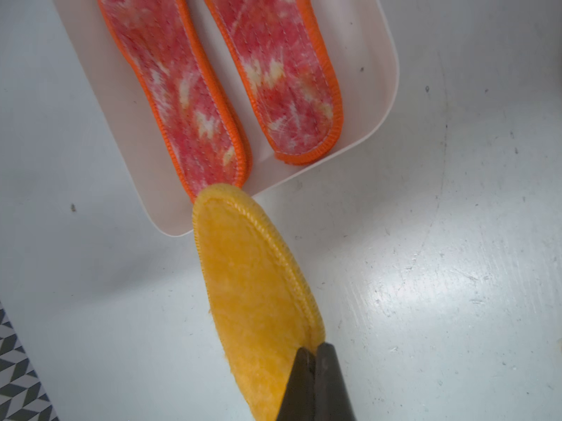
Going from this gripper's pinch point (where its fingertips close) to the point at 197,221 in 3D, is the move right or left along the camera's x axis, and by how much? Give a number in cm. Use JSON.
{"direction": "left", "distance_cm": 4.5}

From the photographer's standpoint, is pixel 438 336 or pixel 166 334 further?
pixel 166 334

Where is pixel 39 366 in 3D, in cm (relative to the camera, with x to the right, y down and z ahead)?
(-43.6, 26.4, 45.4)

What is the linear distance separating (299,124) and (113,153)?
213mm

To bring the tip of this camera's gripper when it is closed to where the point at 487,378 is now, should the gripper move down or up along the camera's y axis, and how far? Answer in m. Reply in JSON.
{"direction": "down", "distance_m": 0.047}

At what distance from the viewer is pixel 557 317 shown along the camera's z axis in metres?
0.12

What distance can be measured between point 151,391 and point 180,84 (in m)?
0.35

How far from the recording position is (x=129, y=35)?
0.630ft

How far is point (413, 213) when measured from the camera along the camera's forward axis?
141 mm

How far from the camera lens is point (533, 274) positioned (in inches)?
4.70

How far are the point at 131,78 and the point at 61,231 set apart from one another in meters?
0.23

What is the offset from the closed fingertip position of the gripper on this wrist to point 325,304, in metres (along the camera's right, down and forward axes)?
(0.027, 0.014, 0.084)

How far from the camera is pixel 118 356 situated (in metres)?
0.33

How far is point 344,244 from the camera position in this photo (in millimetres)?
163

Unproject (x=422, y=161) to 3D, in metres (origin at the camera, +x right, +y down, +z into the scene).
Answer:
(0.085, -0.027, 0.135)

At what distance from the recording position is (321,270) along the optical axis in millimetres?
173

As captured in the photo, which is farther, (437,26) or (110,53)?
(110,53)

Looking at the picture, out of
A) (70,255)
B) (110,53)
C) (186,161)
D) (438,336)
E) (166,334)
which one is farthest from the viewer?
(70,255)

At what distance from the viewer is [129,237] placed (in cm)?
27.2

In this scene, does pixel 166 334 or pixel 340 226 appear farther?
pixel 166 334

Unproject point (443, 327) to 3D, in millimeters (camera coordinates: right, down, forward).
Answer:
(107, 72, 144)

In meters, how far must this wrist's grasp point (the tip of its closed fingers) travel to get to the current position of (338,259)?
0.08

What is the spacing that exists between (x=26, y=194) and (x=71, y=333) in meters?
0.20

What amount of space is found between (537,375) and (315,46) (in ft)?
0.74

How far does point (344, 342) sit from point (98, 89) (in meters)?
0.26

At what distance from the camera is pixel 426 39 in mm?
125

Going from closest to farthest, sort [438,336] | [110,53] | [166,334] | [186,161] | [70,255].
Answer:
1. [438,336]
2. [186,161]
3. [110,53]
4. [166,334]
5. [70,255]
